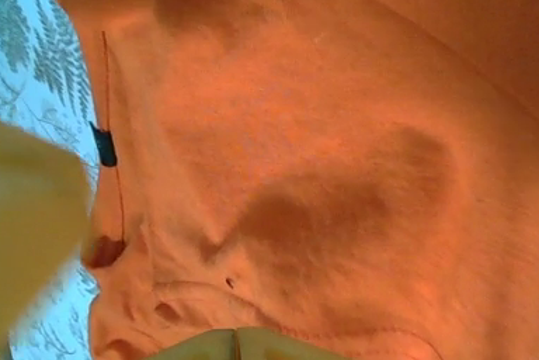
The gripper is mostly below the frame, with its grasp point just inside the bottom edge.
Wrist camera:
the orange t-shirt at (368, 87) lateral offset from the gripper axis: 0.03 m to the right.
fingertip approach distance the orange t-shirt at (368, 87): 0.06 m.
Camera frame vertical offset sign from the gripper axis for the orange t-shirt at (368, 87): Up.
